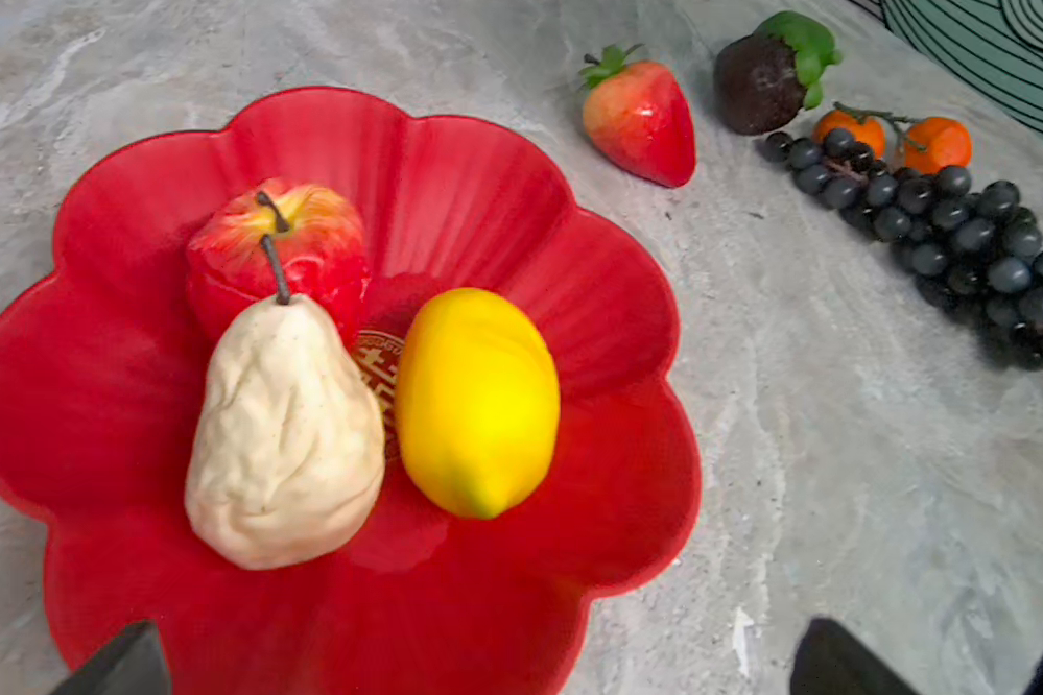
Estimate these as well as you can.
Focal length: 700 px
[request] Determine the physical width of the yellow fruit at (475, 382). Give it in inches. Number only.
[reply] 2.3
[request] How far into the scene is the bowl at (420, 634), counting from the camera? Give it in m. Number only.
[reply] 0.229
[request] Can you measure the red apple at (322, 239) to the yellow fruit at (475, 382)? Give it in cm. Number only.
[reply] 7.4
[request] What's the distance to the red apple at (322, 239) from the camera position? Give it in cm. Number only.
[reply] 25.7
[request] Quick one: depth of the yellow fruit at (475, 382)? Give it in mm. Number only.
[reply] 241
